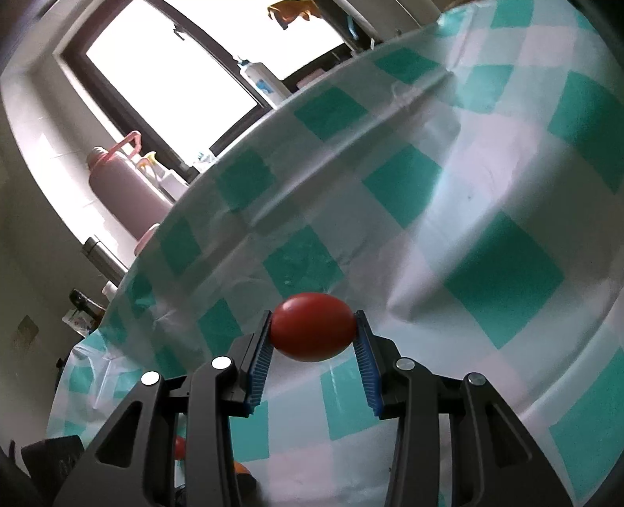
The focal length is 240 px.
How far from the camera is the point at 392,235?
0.175m

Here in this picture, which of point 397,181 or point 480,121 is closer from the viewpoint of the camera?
point 480,121

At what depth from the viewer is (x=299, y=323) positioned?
0.101m

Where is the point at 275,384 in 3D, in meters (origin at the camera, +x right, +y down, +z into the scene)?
(-0.032, 0.112, 0.185)

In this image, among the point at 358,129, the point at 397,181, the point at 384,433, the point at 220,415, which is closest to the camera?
the point at 220,415

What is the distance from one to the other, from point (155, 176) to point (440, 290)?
988mm

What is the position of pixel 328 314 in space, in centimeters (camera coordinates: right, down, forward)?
(0.7, 2.6, 10.3)

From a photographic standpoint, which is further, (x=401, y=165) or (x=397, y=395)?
(x=401, y=165)

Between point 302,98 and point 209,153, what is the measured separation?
0.786 meters

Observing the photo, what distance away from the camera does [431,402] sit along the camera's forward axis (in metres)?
0.056

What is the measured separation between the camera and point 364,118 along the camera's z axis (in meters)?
0.205

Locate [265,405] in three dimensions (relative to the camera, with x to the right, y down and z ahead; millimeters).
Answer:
(-39, 128, 172)

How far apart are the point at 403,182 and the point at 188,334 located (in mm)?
277

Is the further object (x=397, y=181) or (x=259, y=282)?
(x=259, y=282)

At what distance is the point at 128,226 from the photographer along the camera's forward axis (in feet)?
1.492

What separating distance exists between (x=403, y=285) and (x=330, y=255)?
66mm

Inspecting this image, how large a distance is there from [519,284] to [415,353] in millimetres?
74

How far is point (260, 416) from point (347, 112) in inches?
11.51

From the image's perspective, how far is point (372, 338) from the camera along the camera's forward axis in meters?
0.096

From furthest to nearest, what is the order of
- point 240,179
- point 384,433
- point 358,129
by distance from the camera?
1. point 240,179
2. point 358,129
3. point 384,433

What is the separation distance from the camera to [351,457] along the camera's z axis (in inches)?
3.93

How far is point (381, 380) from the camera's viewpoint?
73 mm

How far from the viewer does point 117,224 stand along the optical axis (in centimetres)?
48.7
